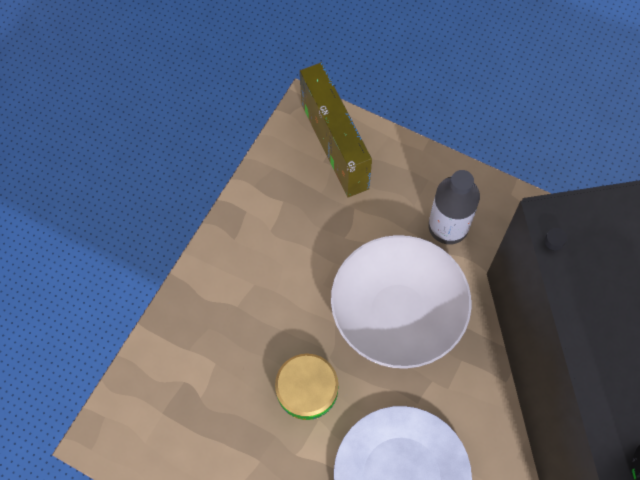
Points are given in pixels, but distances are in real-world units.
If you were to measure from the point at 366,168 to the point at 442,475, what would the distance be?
1.427 feet

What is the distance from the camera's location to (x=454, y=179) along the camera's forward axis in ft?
3.731

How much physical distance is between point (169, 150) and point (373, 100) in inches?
21.25

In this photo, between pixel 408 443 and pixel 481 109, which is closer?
pixel 408 443

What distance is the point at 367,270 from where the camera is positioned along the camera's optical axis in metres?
1.230

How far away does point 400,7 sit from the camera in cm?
234.0

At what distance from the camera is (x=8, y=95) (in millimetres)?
2245

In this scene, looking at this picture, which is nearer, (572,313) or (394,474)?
(572,313)

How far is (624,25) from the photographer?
2.307 metres

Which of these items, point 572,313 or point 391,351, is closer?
point 572,313

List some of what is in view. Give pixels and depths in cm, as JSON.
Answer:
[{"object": "can", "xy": [306, 386], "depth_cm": 114.6}, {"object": "bottle", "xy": [454, 208], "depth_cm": 116.2}]

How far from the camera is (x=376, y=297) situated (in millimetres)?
1227

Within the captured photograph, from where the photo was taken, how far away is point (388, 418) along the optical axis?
3.764 ft

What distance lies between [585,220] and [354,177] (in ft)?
1.170

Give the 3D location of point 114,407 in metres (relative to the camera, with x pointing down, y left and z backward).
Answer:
(0.229, 0.281, -1.173)

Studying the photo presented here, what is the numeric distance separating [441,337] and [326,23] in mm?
1351

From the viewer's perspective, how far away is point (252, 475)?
113.5 cm

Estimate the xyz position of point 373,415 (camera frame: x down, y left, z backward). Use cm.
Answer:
(23.4, -7.1, -114.5)
